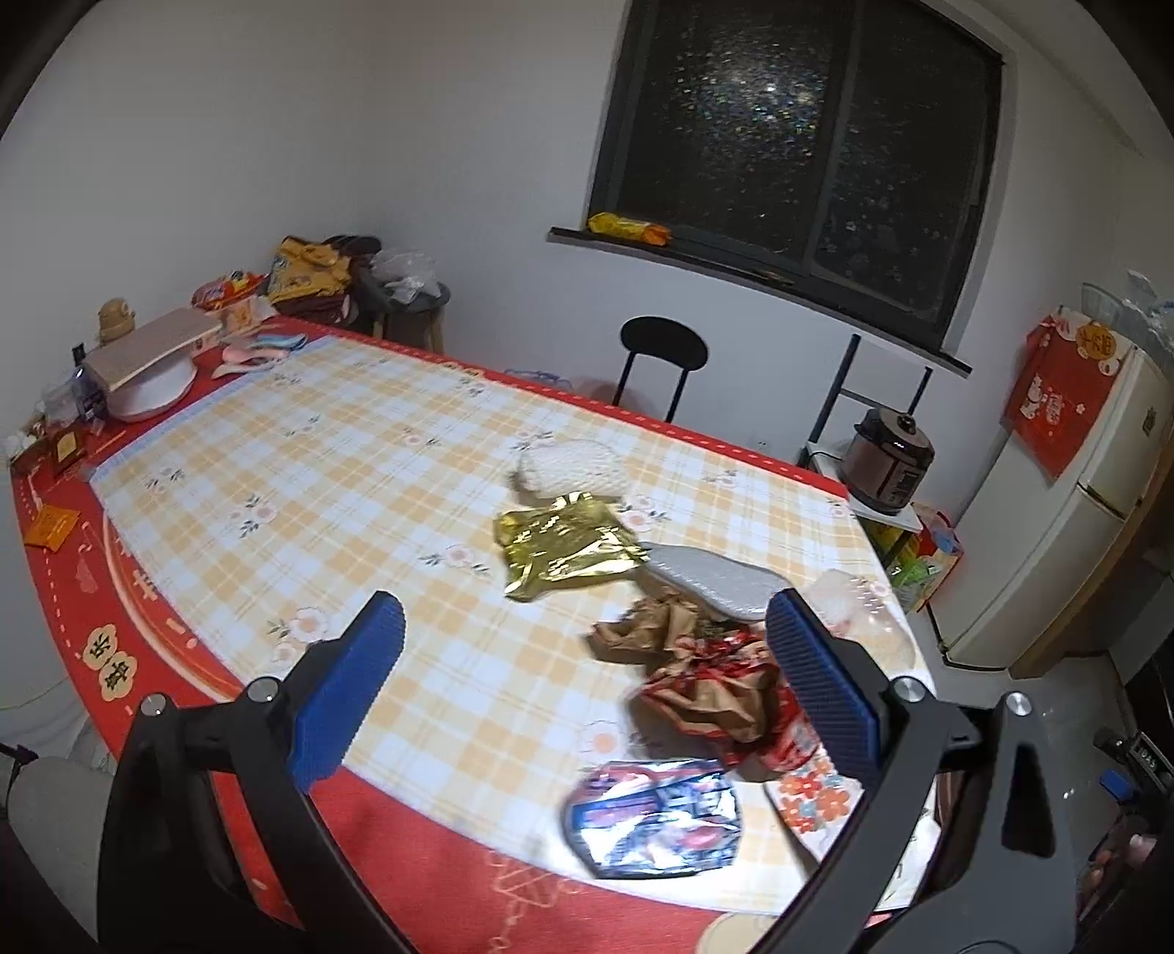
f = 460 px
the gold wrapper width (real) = 4.7 inches
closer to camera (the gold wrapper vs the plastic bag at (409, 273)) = the gold wrapper
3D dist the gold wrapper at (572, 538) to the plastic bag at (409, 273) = 44.3 inches
